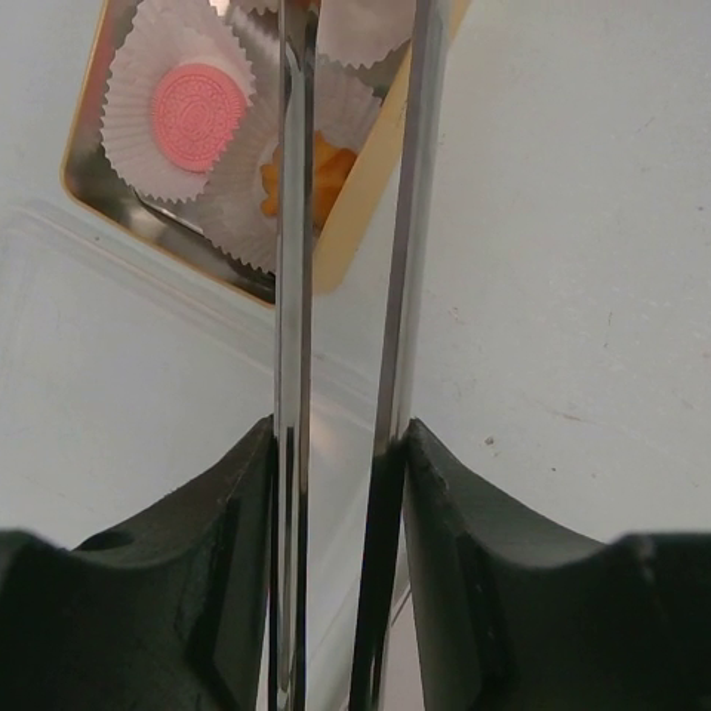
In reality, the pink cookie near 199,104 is 4 cm wide.
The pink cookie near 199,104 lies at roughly 25 cm from the camera.
